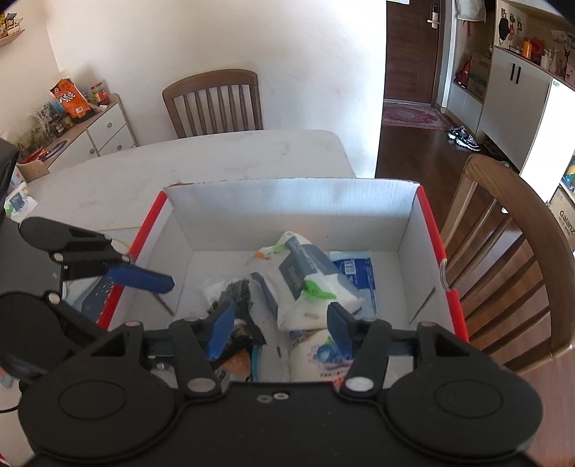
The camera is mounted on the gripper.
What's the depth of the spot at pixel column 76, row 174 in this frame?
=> Approximately 581 mm.
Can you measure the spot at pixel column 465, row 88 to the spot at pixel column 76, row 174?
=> About 2868 mm apart.
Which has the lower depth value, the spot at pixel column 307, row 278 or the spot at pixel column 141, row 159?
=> The spot at pixel column 307, row 278 sits closer.
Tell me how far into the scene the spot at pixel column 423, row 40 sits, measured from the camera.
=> The spot at pixel column 423, row 40 sits about 1786 mm away.
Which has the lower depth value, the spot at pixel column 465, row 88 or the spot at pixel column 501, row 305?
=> That's the spot at pixel column 501, row 305.
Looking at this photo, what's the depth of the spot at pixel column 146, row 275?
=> Maybe 190 mm.
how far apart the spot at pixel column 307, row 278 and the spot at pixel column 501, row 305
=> ~594 mm
